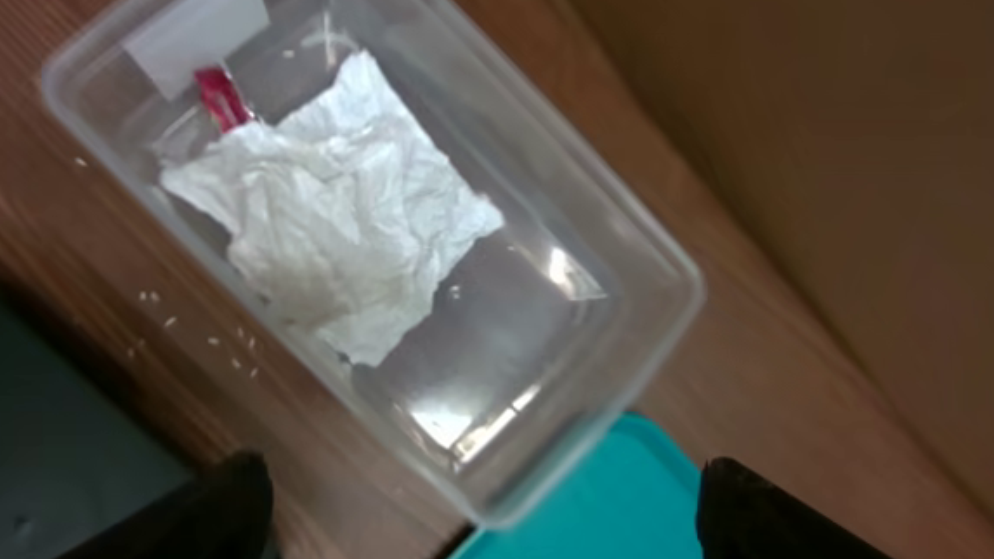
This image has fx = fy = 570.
the teal tray @ <608, 539> left/right from fingers - right by 8.5 centimeters
the teal tray @ <608, 539> height off gripper centerline, wrist view - down by 26.6 centimeters
fingertip approach distance the teal tray @ <608, 539> - 20.6 centimeters
